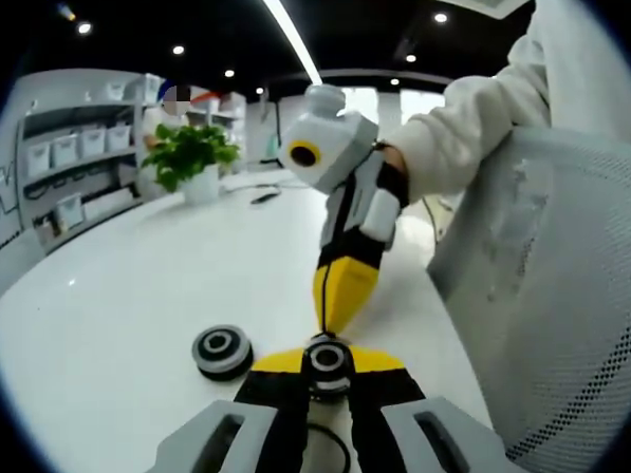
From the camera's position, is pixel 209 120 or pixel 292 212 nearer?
pixel 292 212

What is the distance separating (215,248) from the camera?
32.6 centimetres

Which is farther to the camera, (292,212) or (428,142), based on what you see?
(292,212)

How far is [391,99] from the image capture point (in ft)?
14.248

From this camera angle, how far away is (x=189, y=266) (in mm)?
275

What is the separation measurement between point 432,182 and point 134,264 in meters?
0.442

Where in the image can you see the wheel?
(328, 360)

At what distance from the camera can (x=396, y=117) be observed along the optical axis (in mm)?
4468

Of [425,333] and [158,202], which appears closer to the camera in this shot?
[425,333]

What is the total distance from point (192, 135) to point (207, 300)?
63.6 centimetres

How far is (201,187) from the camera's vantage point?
0.688m

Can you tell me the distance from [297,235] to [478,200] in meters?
0.262

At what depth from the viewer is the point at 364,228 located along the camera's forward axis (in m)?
0.142

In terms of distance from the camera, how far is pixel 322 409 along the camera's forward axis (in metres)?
0.100

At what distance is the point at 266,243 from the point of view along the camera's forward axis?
333mm

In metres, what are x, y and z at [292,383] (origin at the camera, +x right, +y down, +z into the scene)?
(-0.010, 0.058, 0.076)

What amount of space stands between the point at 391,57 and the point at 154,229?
4.698 meters

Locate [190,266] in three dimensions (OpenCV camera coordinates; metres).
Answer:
(-0.172, 0.040, 0.274)
